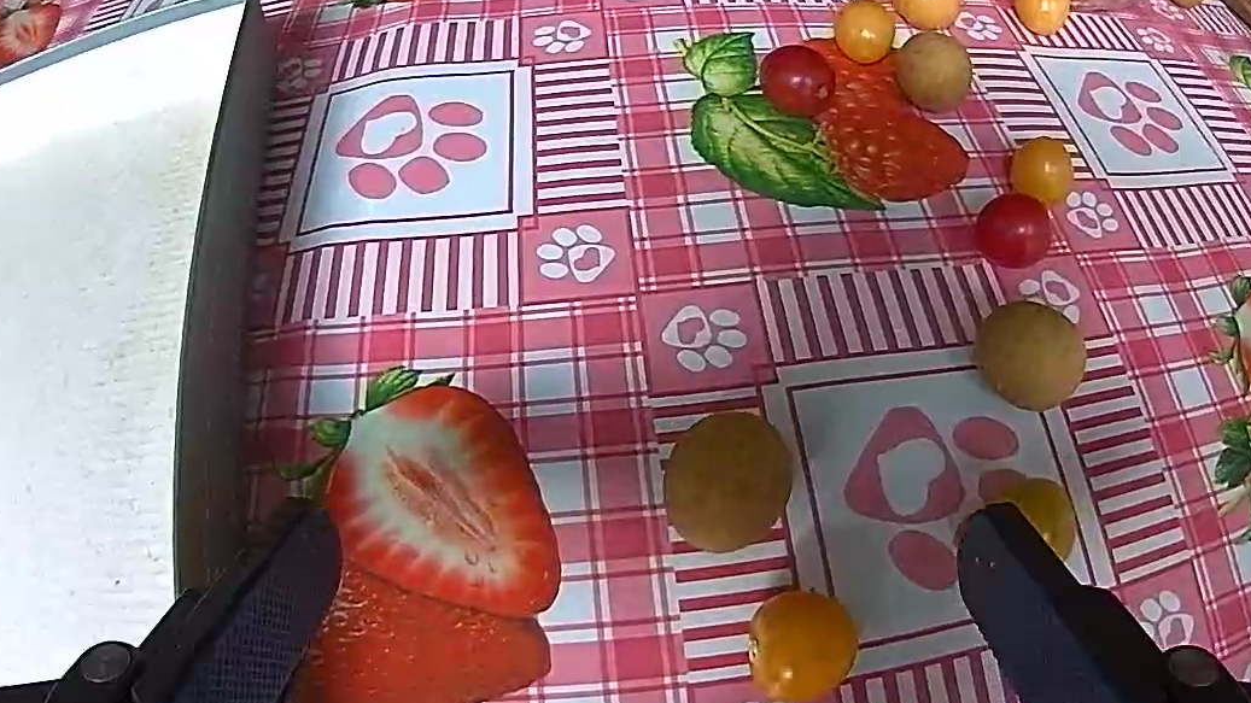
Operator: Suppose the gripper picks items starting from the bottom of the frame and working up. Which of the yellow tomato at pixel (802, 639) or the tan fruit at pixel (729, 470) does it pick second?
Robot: The tan fruit.
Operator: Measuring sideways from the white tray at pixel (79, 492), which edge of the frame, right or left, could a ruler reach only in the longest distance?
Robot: Right.
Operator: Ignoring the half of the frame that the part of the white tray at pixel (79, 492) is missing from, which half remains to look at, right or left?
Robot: Left.
